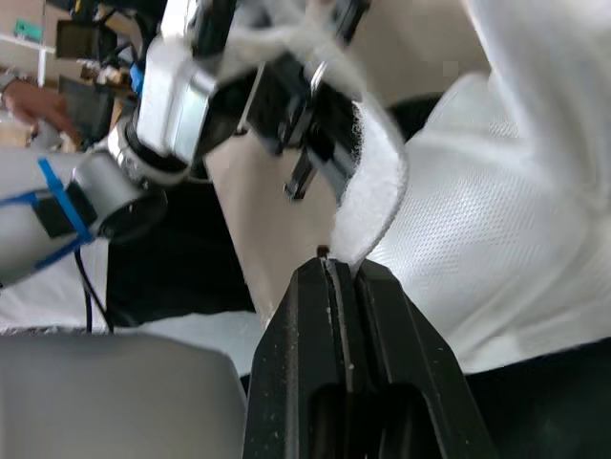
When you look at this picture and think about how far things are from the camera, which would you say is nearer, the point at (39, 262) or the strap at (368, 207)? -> the strap at (368, 207)
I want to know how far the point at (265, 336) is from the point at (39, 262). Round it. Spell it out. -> twenty-nine centimetres
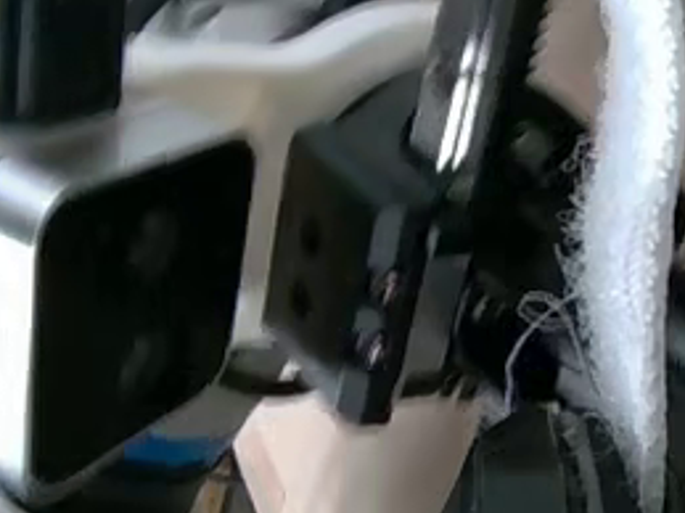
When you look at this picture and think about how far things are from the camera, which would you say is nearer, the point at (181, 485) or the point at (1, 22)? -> the point at (1, 22)
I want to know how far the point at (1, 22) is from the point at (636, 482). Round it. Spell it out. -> nine centimetres
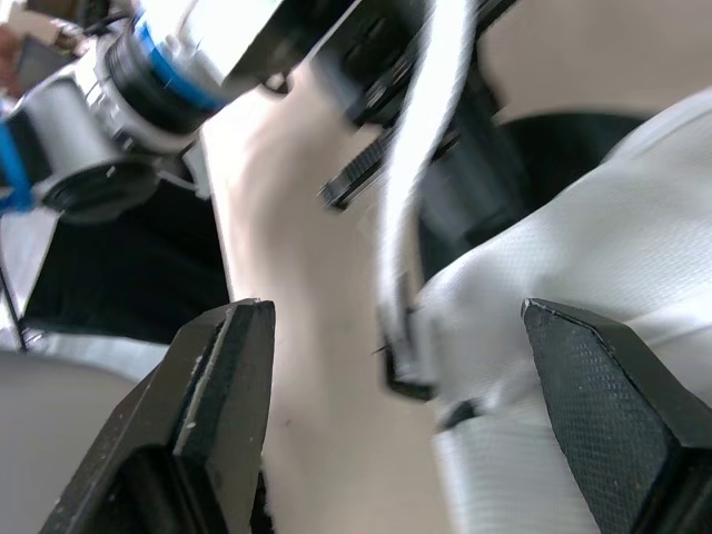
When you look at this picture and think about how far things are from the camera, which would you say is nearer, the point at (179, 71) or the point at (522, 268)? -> the point at (522, 268)
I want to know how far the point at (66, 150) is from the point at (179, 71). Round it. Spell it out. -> eight centimetres
